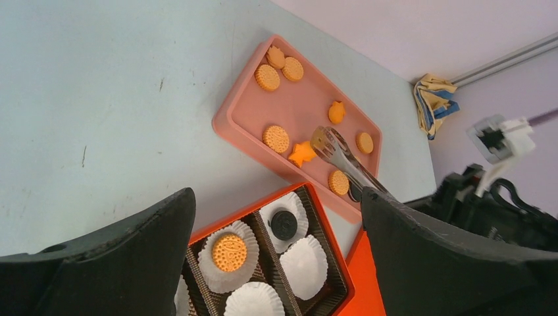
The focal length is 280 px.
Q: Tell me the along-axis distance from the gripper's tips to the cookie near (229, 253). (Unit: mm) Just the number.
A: 63
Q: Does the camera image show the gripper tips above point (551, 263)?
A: yes
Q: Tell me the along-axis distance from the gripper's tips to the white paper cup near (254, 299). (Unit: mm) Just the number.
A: 16
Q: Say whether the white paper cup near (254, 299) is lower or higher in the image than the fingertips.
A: lower
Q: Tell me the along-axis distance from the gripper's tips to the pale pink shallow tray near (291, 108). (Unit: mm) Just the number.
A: 322
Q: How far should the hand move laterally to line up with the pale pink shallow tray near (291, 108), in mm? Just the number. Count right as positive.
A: +24
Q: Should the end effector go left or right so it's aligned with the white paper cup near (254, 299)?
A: left
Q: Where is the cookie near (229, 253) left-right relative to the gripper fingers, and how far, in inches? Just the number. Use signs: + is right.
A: -2.6
